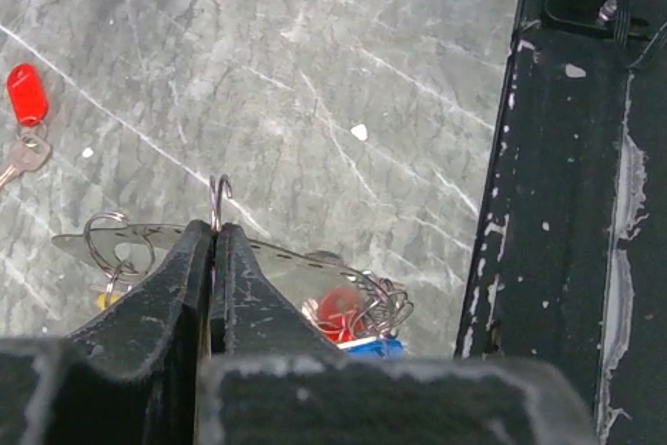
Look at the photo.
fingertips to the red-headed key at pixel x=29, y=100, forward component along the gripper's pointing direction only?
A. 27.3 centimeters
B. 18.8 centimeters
B.
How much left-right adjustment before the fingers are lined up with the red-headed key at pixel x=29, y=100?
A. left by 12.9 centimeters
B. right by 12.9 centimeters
A.
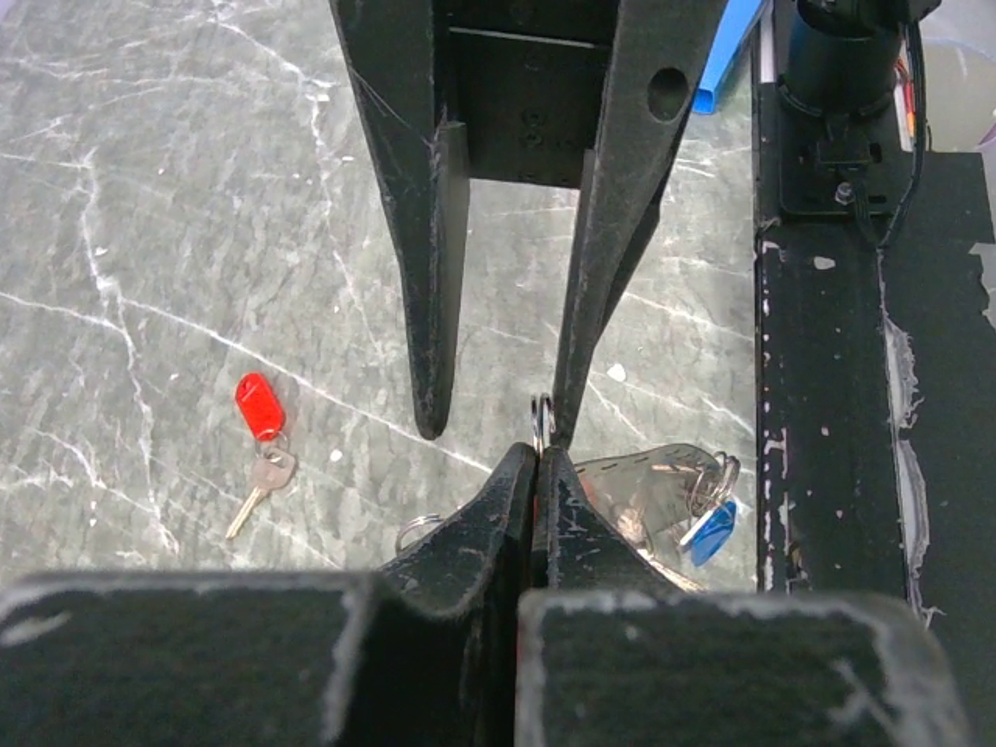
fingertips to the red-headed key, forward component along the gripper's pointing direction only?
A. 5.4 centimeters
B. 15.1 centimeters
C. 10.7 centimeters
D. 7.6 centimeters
B.
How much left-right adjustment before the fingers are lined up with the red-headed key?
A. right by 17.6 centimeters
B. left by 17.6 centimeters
B.
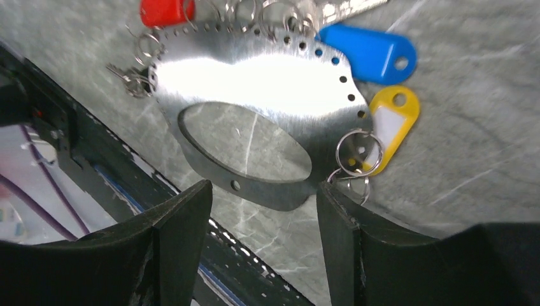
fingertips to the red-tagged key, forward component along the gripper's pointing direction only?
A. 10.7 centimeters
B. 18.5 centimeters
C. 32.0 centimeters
A.
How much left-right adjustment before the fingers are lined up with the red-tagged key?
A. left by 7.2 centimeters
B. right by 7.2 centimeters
A.
